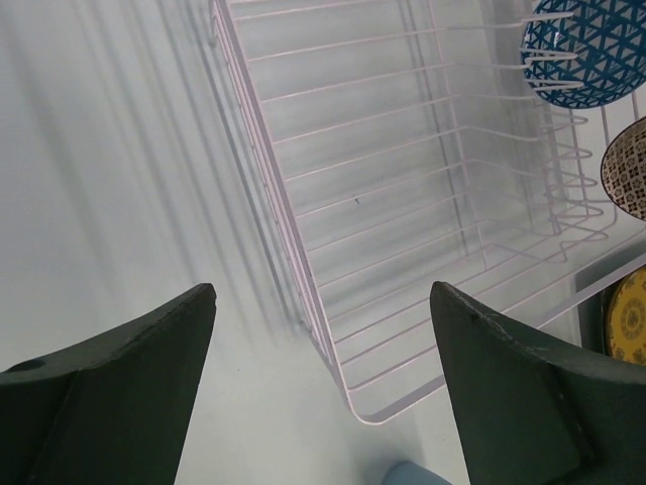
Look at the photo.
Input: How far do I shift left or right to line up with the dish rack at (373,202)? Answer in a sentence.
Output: Taken left-right from the claw, the dish rack at (373,202) is located 5 cm to the right.
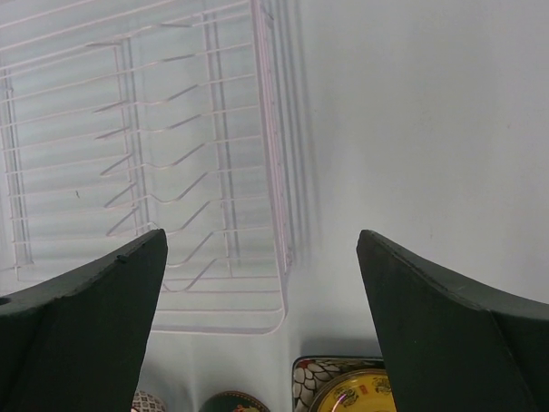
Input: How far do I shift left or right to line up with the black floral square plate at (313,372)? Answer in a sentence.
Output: Taken left-right from the claw, the black floral square plate at (313,372) is located 5 cm to the right.
